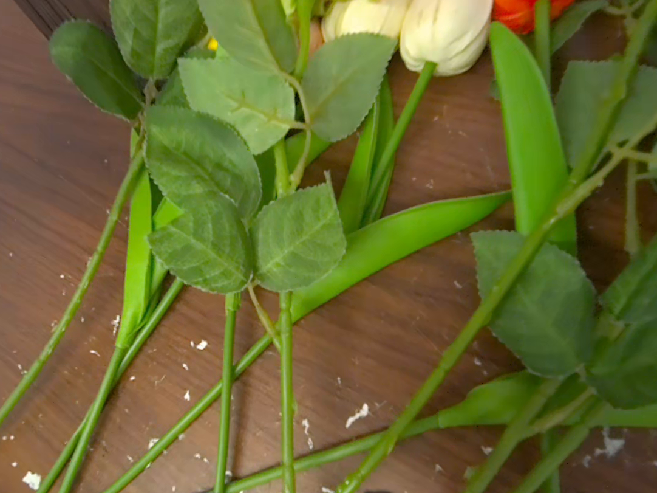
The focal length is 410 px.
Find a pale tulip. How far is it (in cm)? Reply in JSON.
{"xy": [446, 20], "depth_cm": 16.4}
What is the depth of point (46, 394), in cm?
24.0
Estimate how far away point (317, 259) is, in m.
0.155
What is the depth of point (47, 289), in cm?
25.6
